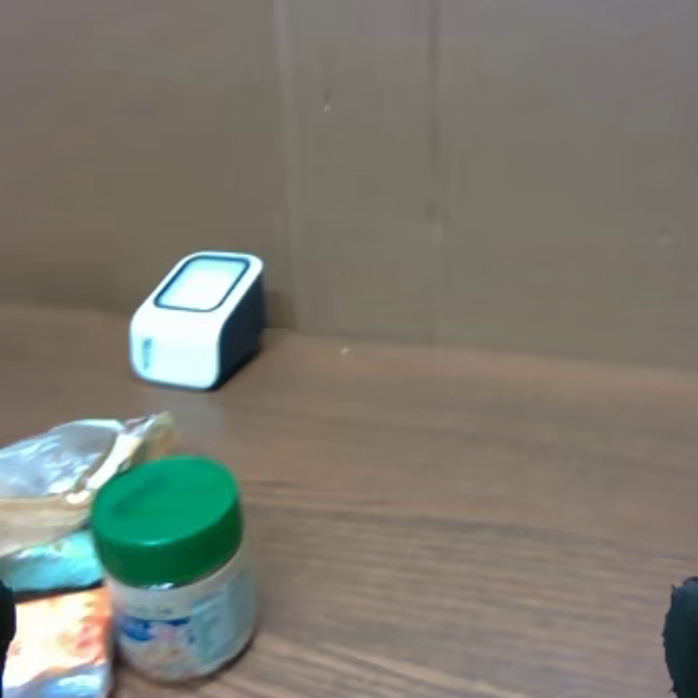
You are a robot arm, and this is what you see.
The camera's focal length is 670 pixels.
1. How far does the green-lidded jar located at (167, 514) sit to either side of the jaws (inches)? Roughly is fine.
3 inches left
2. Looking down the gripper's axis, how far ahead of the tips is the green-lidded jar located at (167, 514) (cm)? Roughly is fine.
16 centimetres
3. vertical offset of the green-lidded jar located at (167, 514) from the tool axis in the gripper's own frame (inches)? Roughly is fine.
4 inches down
